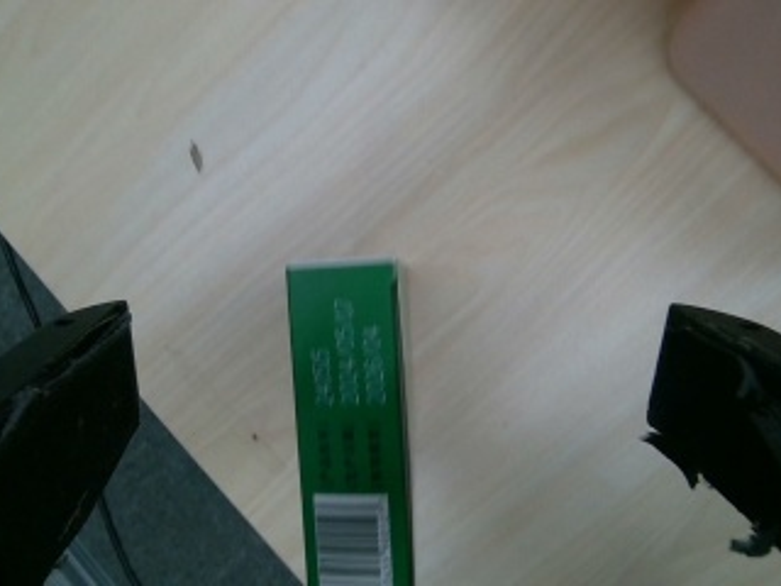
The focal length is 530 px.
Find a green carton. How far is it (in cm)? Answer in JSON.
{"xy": [350, 428], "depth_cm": 13.2}
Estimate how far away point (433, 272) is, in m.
0.269
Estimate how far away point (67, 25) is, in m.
0.289
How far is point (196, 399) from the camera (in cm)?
28.8
